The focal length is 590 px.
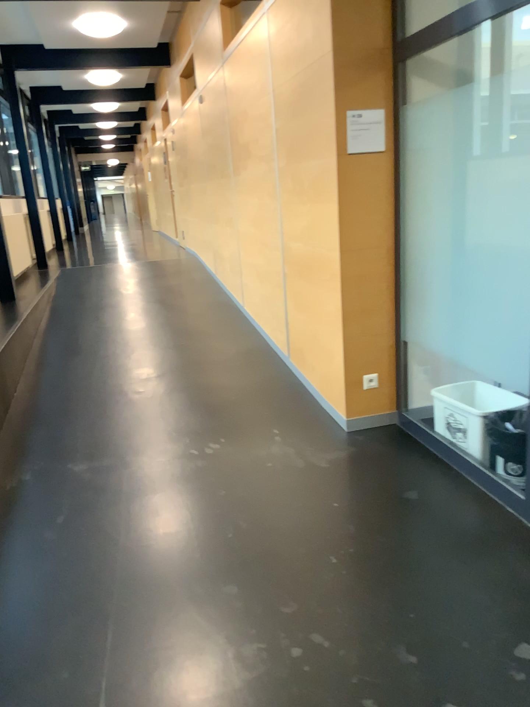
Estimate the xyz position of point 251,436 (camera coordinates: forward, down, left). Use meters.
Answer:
(3.46, 0.54, 0.07)

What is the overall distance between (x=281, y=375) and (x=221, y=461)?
133 centimetres

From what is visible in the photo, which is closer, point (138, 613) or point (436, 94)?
point (138, 613)

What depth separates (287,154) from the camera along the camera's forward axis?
12.9 ft

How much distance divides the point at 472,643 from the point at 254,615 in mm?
704

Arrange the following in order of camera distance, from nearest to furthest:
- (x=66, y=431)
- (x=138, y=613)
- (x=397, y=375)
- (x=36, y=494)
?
1. (x=138, y=613)
2. (x=36, y=494)
3. (x=397, y=375)
4. (x=66, y=431)

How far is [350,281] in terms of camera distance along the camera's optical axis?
10.5 ft

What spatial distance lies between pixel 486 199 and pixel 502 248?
0.22m

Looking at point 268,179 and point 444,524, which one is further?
point 268,179

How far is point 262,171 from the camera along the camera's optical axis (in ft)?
15.0

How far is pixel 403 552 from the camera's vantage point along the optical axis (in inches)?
90.0

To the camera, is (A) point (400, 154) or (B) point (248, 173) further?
(B) point (248, 173)

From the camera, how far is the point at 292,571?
2217 millimetres

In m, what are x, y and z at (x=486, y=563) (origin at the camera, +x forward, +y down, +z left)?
(2.18, 0.81, -0.83)

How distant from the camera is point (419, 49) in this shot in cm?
277

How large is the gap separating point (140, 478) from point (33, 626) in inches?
41.6

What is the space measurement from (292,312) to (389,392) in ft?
3.53

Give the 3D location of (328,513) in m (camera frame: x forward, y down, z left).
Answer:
(2.60, 0.74, -0.29)

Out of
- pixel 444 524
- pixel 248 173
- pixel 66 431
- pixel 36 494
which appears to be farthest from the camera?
pixel 248 173

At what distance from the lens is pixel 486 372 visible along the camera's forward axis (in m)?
2.57

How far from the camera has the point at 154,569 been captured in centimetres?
229

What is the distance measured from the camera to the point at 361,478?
114 inches

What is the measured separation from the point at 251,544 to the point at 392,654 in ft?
2.51
